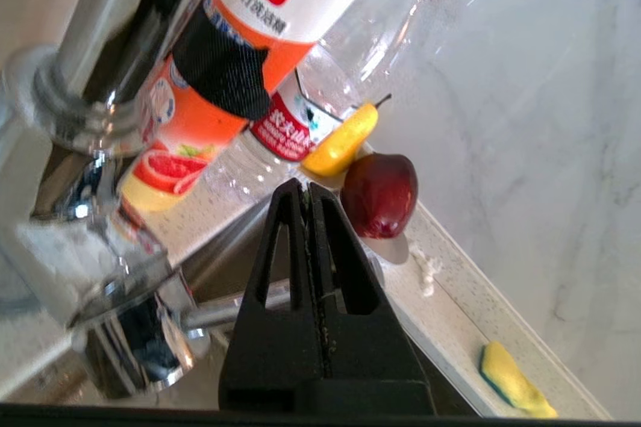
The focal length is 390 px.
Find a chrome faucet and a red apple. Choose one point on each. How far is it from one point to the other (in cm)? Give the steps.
Chrome faucet: pixel (79, 174), depth ≈ 11.5 cm
Red apple: pixel (380, 195), depth ≈ 36.5 cm
Difference in the image plane ≈ 16.2 cm
Depth difference = 36.5 - 11.5 = 25.0 cm
Total distance = sqrt(difference in the image plane^2 + depth difference^2) = sqrt(16.2^2 + 25.0^2) = 29.8 cm
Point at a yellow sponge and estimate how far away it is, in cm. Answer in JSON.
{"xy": [512, 381], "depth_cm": 38.9}
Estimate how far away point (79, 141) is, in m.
0.108
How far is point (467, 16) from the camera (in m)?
0.362
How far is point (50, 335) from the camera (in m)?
0.169
